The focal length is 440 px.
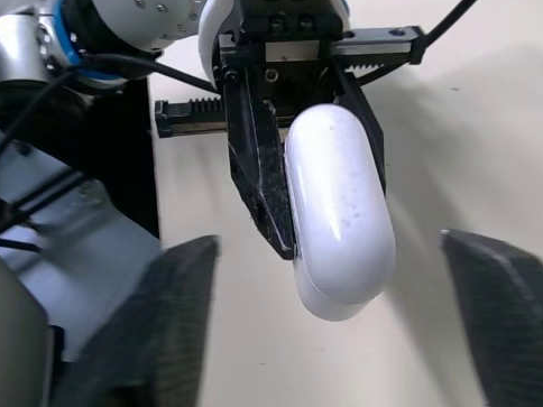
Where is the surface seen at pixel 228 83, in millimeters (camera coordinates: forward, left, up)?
(157, 15, 43)

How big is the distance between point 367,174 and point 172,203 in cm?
20.4

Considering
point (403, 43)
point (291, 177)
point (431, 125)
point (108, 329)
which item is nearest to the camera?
point (108, 329)

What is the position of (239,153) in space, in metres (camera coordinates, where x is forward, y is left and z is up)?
(0.135, 0.010, 0.015)

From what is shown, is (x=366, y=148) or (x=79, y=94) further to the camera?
(x=79, y=94)

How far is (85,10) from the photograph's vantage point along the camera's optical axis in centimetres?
25.3

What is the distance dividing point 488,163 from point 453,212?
1.34 inches

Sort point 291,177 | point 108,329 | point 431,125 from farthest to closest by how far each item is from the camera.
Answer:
point 431,125, point 291,177, point 108,329

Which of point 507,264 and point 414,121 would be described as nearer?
point 507,264

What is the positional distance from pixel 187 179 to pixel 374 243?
0.222 meters

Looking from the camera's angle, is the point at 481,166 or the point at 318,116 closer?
the point at 318,116

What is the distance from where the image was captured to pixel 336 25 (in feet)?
0.512

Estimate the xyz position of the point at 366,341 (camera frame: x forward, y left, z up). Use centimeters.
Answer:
(18.7, -4.1, -6.0)

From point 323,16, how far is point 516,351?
12.9cm

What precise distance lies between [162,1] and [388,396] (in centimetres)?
22.0

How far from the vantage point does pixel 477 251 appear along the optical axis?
0.275 feet

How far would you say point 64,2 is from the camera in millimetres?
262

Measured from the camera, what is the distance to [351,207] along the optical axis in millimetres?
94

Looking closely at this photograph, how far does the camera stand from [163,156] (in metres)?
0.324

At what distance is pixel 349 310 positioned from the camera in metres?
0.098

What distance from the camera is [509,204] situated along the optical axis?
0.198m

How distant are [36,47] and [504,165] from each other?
0.280m

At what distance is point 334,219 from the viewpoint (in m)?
0.093
